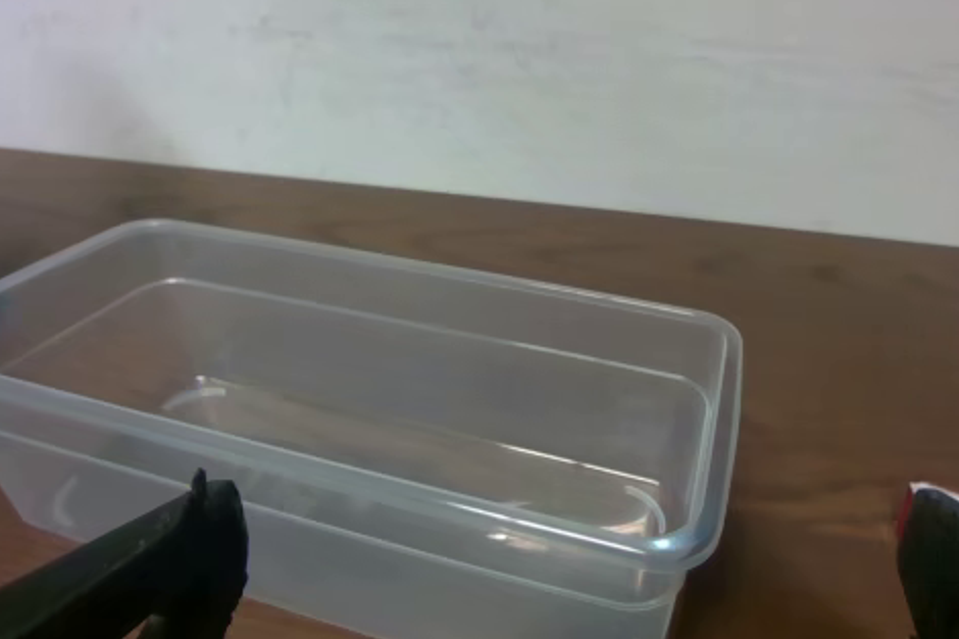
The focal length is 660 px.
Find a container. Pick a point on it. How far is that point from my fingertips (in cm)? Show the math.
Where the fingertips would meet: at (570, 540), depth ≈ 9.5 cm
Container: at (466, 423), depth ≈ 34.7 cm
Ahead = object depth - fingertip depth = 34.7 - 9.5 = 25.2 cm
Right of the fingertips ≈ -5.5 cm
Down from the fingertips ≈ 3.1 cm
Straight-line distance = sqrt(ahead^2 + right^2 + down^2) = sqrt(25.2^2 + (-5.5)^2 + 3.1^2) = 26.0 cm
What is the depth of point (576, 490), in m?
0.327
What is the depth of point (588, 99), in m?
0.569
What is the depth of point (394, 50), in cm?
58.1
